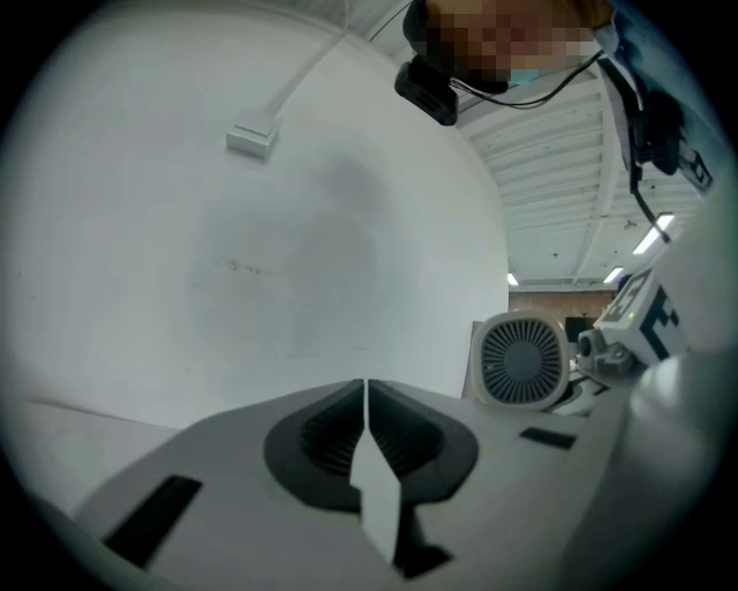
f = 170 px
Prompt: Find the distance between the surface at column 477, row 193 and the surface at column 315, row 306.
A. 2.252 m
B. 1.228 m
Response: B. 1.228 m

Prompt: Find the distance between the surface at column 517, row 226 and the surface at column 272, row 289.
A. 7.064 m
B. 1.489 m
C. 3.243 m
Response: C. 3.243 m

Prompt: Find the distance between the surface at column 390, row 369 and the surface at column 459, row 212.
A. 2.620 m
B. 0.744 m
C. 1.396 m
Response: B. 0.744 m

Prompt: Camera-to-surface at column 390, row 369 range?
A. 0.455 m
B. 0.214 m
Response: A. 0.455 m

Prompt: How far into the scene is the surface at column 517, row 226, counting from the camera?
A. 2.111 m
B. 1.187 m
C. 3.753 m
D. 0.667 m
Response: A. 2.111 m

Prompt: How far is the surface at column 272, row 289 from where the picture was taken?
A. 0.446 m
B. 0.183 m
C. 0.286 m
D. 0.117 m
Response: C. 0.286 m

